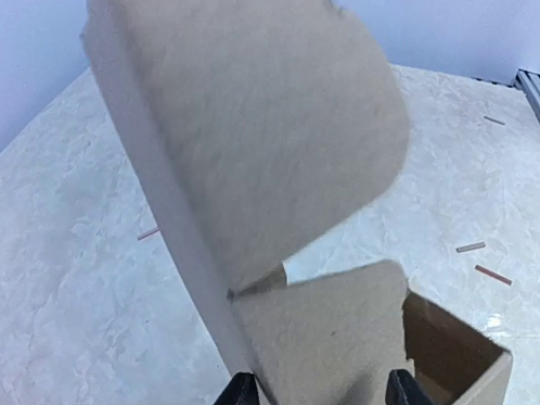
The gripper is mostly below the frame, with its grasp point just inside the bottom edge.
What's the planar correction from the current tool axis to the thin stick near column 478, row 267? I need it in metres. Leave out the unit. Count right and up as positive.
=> [0.137, -0.100]
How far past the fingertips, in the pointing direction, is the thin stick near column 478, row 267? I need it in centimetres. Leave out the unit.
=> 18.3
